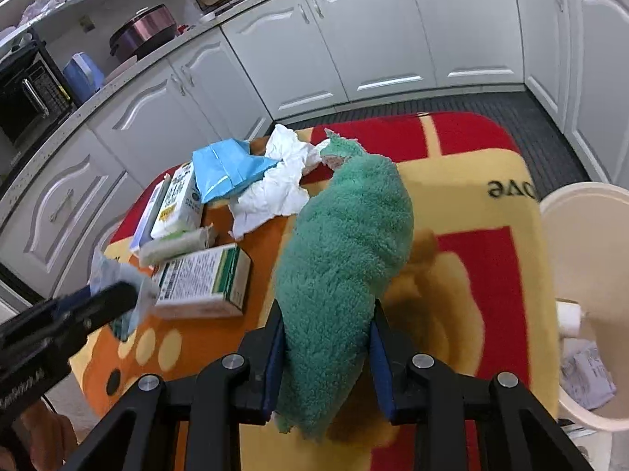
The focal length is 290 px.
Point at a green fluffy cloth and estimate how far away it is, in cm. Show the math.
Position in the image: (353, 234)
Endpoints: (276, 270), (374, 305)
Apparent size = √((374 - 276)² + (305 - 270)²) = 104 px
True size ≈ 4.0 cm
Distance = focal length × true size / apparent size = 290 × 4.0 / 104 = 11.2 cm
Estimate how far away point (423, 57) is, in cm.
105.7
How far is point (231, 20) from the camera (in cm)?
103.8
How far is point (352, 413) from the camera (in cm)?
13.6
